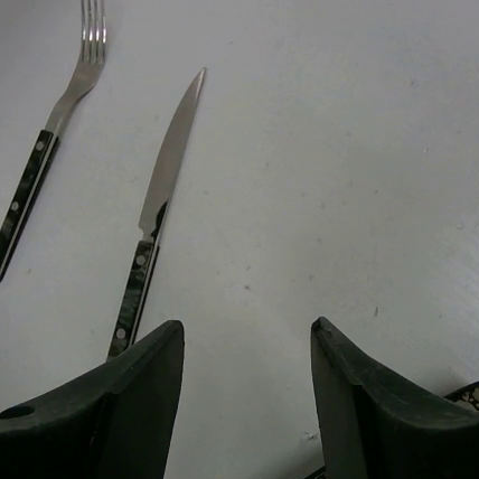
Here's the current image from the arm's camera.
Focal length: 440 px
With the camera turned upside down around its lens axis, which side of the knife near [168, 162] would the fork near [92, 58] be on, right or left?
Right.
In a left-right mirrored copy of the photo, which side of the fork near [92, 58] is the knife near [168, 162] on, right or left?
Left.
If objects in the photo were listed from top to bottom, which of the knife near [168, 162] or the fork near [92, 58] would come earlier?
The fork.
